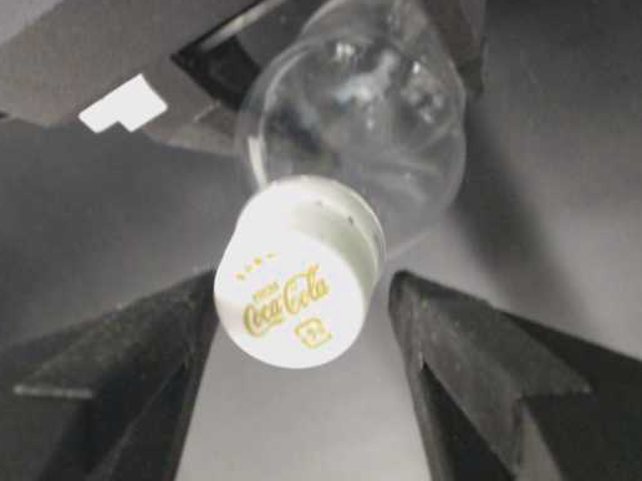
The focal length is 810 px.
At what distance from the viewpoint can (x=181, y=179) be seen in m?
0.35

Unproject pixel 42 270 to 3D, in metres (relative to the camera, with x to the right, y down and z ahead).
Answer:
(-0.135, 0.014, 0.388)

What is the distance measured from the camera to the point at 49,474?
3.18 inches

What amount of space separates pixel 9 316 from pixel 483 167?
246 millimetres

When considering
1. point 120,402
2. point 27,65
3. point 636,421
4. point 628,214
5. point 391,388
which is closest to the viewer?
point 636,421

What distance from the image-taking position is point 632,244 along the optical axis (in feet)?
1.07

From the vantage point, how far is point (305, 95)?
19.4cm

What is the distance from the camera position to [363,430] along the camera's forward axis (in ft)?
1.29

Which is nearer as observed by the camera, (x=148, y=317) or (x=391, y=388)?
(x=148, y=317)

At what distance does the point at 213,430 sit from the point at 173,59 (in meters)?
0.24

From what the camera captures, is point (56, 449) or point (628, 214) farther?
point (628, 214)

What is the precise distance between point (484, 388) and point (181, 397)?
57 millimetres

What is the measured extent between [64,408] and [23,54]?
7.4 centimetres

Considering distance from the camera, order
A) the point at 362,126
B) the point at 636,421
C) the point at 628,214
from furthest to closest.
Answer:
the point at 628,214, the point at 362,126, the point at 636,421

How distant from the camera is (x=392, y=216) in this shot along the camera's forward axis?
0.660 ft

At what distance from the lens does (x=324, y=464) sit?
406 mm

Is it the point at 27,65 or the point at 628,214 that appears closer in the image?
the point at 27,65

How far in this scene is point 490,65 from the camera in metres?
0.31

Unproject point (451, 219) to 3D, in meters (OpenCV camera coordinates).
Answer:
(0.054, -0.009, 0.336)

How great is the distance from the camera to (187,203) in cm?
35.6

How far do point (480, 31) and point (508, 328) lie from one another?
147 mm

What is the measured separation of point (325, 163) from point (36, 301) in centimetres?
25.7

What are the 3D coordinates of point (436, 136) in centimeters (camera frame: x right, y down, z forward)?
(2.8, -2.5, 19.9)
